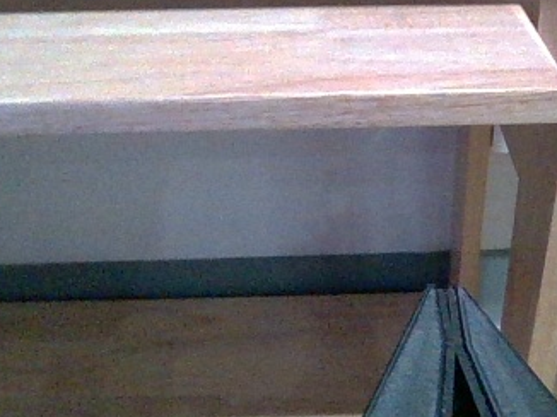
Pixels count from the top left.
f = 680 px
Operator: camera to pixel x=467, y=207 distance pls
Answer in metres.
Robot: 0.660 metres
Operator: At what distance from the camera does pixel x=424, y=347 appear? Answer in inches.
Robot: 3.3 inches
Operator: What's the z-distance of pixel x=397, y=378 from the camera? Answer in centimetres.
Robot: 7.8 centimetres
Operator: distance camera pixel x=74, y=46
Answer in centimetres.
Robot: 36.9 centimetres
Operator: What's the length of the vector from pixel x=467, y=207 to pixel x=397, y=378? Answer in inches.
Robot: 23.9 inches
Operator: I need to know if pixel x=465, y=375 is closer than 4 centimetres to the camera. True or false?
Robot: false
